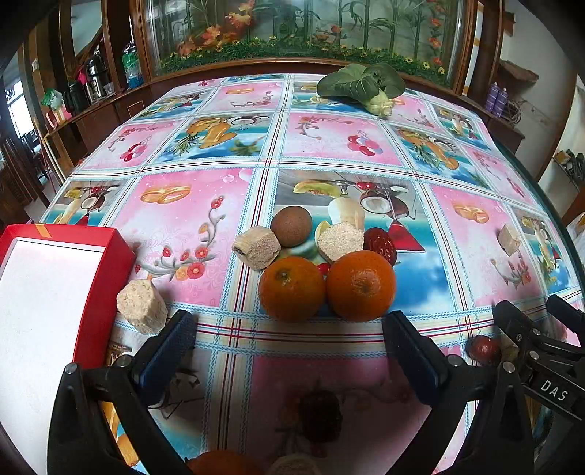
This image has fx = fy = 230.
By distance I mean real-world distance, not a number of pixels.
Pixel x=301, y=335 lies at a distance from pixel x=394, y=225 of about 10.3 cm.
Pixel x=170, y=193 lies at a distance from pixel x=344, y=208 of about 14.5 cm.
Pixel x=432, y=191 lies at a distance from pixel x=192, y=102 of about 40.7 cm.
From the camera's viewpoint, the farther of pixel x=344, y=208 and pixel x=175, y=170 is pixel x=175, y=170.
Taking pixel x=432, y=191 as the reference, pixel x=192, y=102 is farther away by 14.7 cm.
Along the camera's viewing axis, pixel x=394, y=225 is 15.3 cm out.
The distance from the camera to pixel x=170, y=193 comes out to 17.2 cm.
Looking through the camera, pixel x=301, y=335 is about 10.8 cm away.
